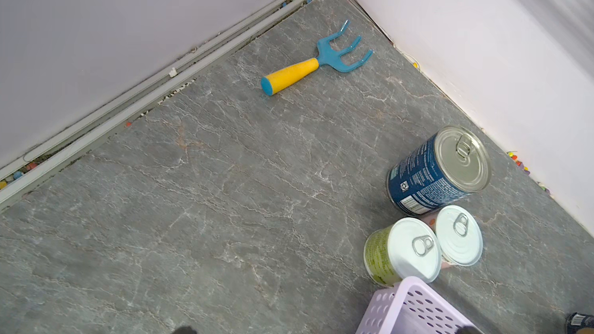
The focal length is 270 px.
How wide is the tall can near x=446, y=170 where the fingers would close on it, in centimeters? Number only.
7.7
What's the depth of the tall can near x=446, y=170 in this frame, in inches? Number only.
12.3
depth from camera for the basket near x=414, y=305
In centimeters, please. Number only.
32.8
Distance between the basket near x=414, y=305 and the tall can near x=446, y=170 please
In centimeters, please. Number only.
15.8
